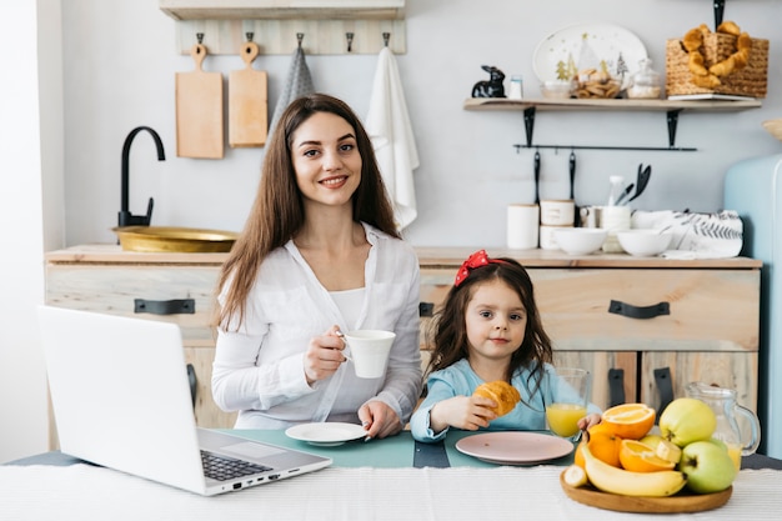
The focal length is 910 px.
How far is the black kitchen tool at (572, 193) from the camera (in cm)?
327.7
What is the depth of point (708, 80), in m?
3.014
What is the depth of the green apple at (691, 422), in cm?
119.8
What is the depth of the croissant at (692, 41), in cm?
304.1
